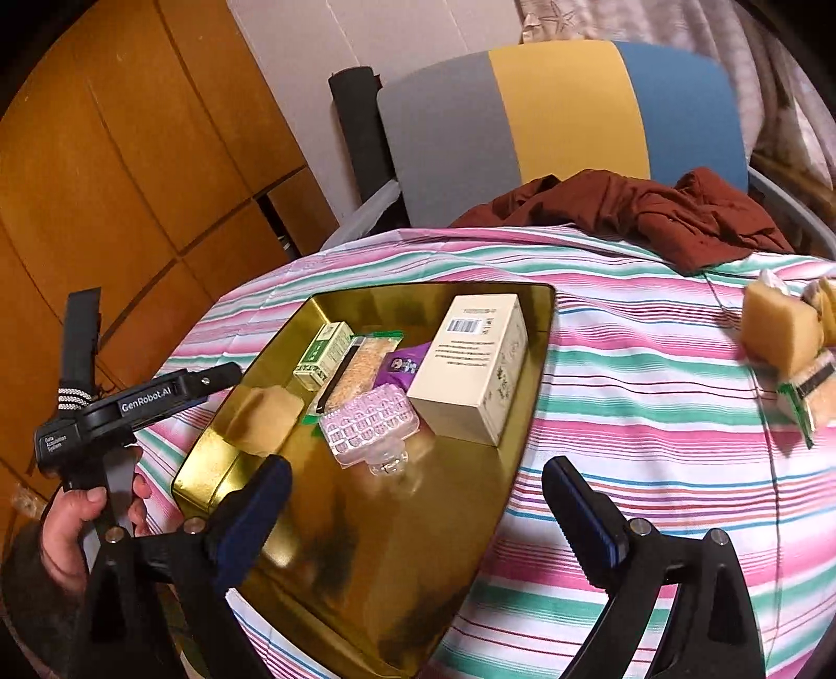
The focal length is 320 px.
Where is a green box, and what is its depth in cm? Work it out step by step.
Position in the image: (323, 352)
Edge pixels: (304, 387), (346, 323)
Apparent span = sqrt((346 - 304)^2 + (387 - 323)^2) = 77 px
Actual span: about 7.8 cm
Depth = focal length * actual span / apparent span = 320 * 7.8 / 77 = 32.4 cm
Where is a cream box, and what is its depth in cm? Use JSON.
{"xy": [472, 366], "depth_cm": 19.1}
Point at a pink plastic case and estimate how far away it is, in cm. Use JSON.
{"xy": [368, 426], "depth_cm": 21.4}
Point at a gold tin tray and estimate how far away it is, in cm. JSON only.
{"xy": [418, 548], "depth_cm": 17.6}
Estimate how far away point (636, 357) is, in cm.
20.4
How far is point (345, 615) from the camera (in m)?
0.154
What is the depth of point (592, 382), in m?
0.207
